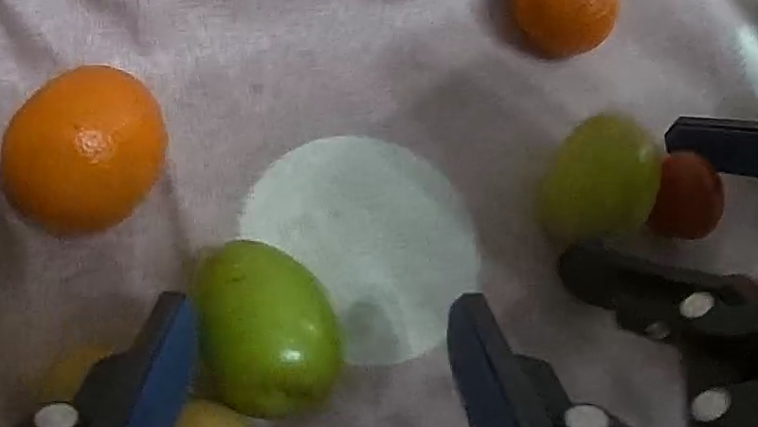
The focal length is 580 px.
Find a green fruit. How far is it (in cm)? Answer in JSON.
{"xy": [270, 338], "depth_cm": 11.6}
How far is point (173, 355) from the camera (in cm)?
9.9
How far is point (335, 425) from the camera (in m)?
0.13
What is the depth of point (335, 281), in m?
0.15
